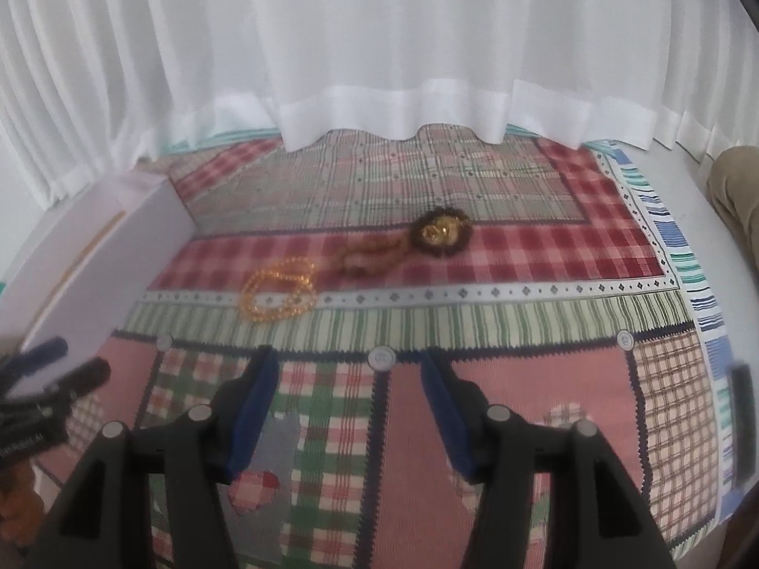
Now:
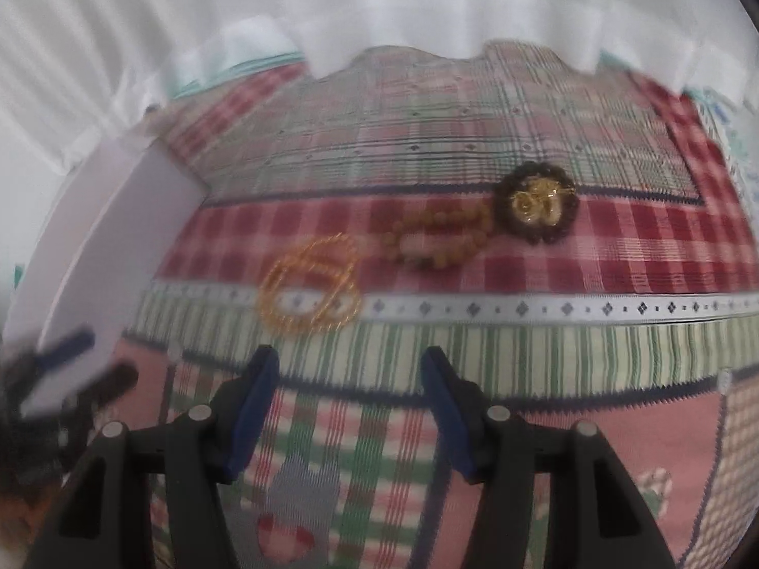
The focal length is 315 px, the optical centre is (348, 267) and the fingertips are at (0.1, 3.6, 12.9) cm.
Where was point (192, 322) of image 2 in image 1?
[181, 319]
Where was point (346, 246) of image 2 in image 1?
[306, 264]
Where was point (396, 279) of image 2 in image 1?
[341, 282]
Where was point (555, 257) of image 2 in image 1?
[454, 264]
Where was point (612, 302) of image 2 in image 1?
[499, 288]
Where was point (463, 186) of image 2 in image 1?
[389, 225]
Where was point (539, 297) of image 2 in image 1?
[441, 288]
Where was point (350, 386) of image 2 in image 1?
[307, 352]
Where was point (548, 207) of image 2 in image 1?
[448, 234]
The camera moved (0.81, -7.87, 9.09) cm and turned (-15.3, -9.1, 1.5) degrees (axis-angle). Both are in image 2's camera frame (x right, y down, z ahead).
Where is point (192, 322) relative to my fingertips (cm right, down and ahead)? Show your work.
Match in image 1: (181, 319)
Lens distortion: noticeable, but triangulation still works here
Without the rotation = (181, 319) rotated by (15.3, 9.1, -1.5) degrees = (242, 237)
Disparity in y = 237 − 322 = -85 px
Pixels from centre = 237 − 267 = -30 px
Depth = (focal length × move down − pixels from centre × move ahead) / disparity = (315 × (-7.87) − (-30) × 9.09) / (-85) = (-2479.05 − (-272.7)) / (-85) = -2206.35 / (-85) = 26.0 cm
Right of the camera ≈ -14.3 cm
Down from the camera ≈ 5.1 cm
From the fingertips = (right, down, depth) − fingertips = (-14.3, 5.1, 26.0) − (0.1, 3.6, 12.9) = (-14.4, 1.5, 13.1) cm
Between the fingers? no
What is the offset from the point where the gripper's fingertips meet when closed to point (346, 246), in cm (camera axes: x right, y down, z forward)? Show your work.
Match in image 1: (306, 264)
Lens distortion: small
Without the rotation = (306, 264) rotated by (15.3, 9.1, -1.5) degrees = (355, 178)
Disparity in y = 178 − 246 = -68 px
Pixels from centre = 178 − 267 = -89 px
Depth = (focal length × move down − pixels from centre × move ahead) / disparity = (315 × (-7.87) − (-89) × 9.09) / (-68) = (-2479.05 − (-809.01)) / (-68) = -1670.04 / (-68) = 24.6 cm
Right of the camera = (x − centre x) × depth / focal length = (346 − 348) × 24.6 / 315 = -0.2 cm
Down from the camera = (y − centre y) × depth / focal length = (246 − 267) × 24.6 / 315 = -1.6 cm
From the fingertips = (right, down, depth) − fingertips = (-0.2, -1.6, 24.6) − (0.1, 3.6, 12.9) = (-0.3, -5.2, 11.7) cm
Between the fingers? no
